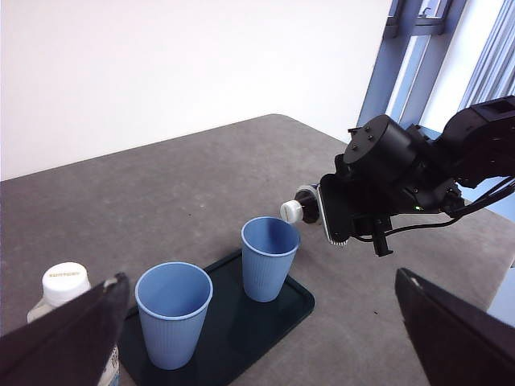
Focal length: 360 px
In the wrist camera view, aligning the jaws with the cup at (174, 291) takes a move of 4.4 in to the left and 7.8 in down.
Measured left/right from the fingertips, the tray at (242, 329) sits 1.2 in to the left.
The fingertips would come level with the cup at (174, 291) after a forward move of 10.8 in.
Projected onto the approach axis, the distance from the fingertips to the tray comes to 12.0 in.
